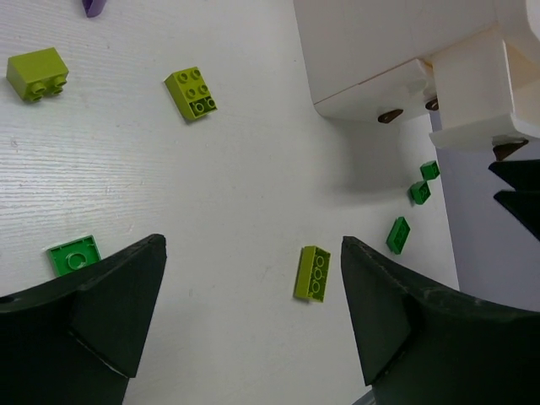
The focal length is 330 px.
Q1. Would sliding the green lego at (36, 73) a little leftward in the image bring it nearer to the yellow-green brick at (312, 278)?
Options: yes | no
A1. no

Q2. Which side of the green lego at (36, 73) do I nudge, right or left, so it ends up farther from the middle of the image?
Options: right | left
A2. right

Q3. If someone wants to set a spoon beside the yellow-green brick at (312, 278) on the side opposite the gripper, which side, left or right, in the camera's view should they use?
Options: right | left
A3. right

